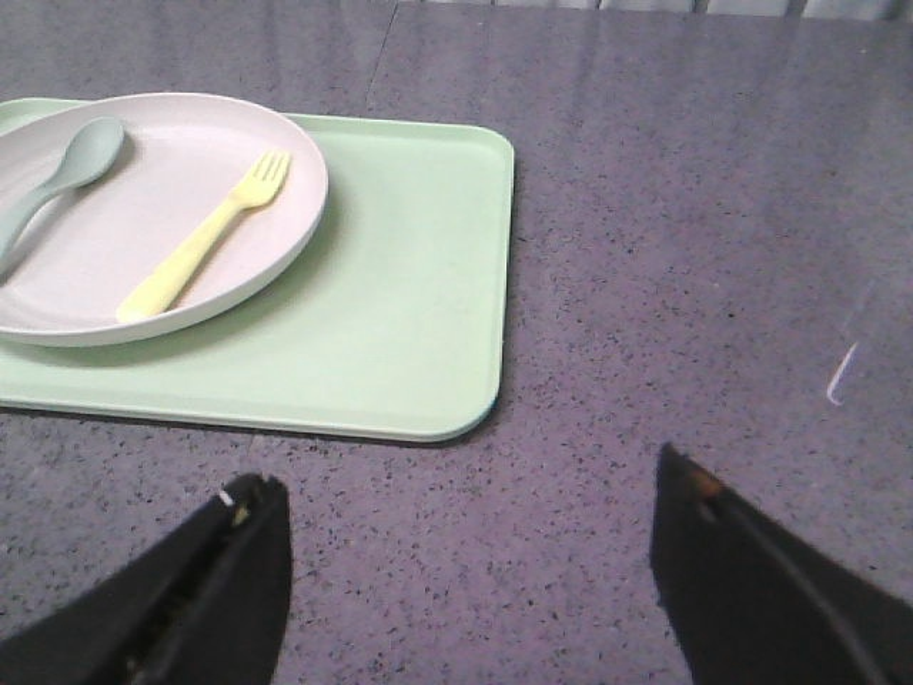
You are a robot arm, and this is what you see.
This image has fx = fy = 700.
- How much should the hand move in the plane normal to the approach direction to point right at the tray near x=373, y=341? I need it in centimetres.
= left by 4.5 / down by 6.3
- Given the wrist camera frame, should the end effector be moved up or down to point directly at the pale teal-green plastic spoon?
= up
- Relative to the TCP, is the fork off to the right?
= no
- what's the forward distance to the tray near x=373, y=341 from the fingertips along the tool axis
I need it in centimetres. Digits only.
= 23.7
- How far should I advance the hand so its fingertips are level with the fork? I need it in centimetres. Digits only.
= 34.5
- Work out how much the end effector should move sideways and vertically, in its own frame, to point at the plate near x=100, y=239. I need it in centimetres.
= left by 21.1 / down by 2.7
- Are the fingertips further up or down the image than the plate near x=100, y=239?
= down
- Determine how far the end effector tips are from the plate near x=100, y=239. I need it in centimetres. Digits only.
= 37.3
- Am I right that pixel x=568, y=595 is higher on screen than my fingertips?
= no
